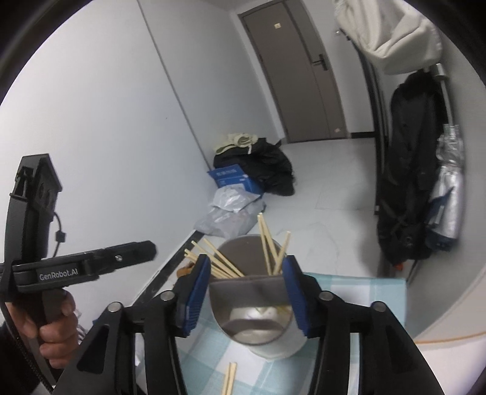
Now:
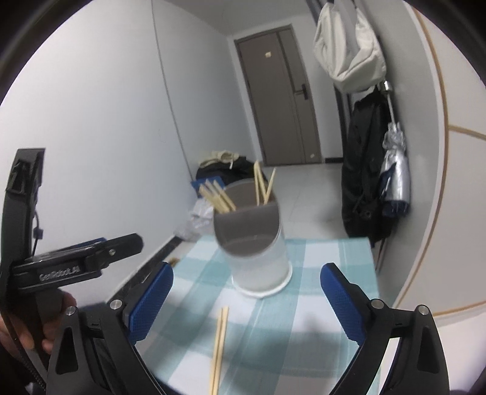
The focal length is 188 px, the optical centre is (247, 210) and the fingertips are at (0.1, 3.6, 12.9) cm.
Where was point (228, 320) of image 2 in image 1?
[235, 378]
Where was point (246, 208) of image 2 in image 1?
[254, 276]
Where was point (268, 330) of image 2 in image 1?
[275, 392]
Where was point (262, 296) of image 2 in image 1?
[272, 357]
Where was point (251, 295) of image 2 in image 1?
[260, 355]
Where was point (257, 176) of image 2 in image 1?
[263, 231]
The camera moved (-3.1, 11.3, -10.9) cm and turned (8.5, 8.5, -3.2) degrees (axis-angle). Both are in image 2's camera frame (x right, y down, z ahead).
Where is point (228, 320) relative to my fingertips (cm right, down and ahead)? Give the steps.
Match in image 1: (235, 378)
Lens distortion: too large to triangulate
Depth: about 27.3 cm
Right of the camera: about -3.2 cm
Down from the camera: about 18.3 cm
Offset = (right, down, depth) - fingertips = (-3.2, 18.3, 27.3) - (0.1, 3.6, 12.9) = (-3.3, 14.7, 14.4) cm
Between the fingers? no
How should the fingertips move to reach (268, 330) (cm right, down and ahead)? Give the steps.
Match in image 1: (275, 392)
Lens distortion: too large to triangulate
Depth: about 24.2 cm
Right of the camera: about 3.0 cm
Down from the camera: about 18.2 cm
Offset = (right, down, depth) - fingertips = (3.0, 18.2, 24.2) - (0.1, 3.6, 12.9) = (2.9, 14.6, 11.3) cm
Between the fingers? no
